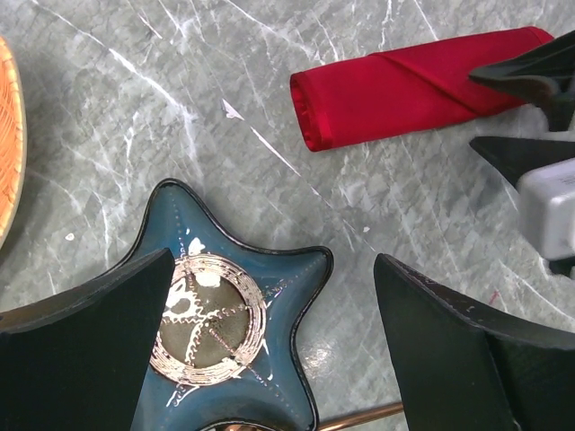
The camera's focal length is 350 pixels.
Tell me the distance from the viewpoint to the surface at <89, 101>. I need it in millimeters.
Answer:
Approx. 314 millimeters.
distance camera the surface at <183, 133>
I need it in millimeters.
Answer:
Approx. 315 millimeters.
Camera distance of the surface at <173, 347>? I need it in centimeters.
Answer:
Approx. 28.5 centimeters.
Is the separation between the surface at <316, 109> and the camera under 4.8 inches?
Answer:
No.
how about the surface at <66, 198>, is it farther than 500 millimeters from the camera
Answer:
No.
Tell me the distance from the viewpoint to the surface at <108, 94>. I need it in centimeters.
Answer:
Approx. 31.5 centimeters.
